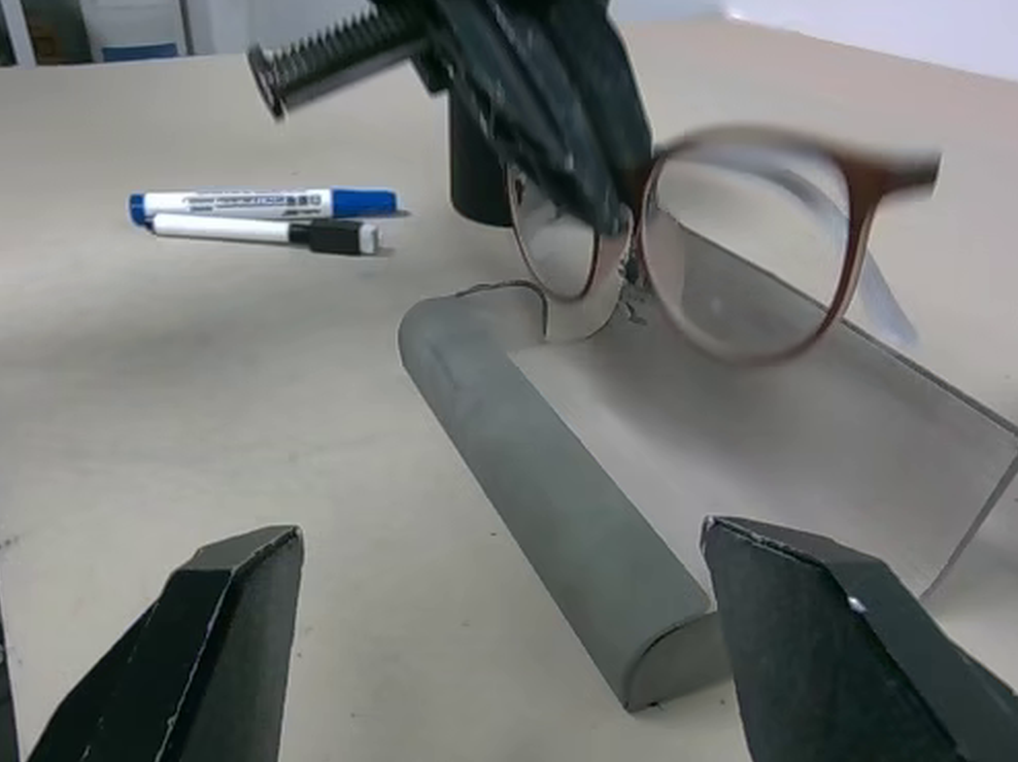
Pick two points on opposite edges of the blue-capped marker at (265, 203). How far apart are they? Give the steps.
True size: about 11.7 cm
Edges: (130, 209), (396, 199)
Apparent size = sqrt((396 - 130)^2 + (209 - 199)^2) = 266 px
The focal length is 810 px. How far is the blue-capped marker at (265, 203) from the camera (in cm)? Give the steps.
Distance = focal length * true size / apparent size = 810 * 11.7 / 266 = 35.6 cm
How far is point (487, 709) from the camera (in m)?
0.17
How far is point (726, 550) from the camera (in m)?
0.10
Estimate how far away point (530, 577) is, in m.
0.20
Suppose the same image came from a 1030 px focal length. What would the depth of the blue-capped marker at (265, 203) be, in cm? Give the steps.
Distance = focal length * true size / apparent size = 1030 * 11.7 / 266 = 45.3 cm
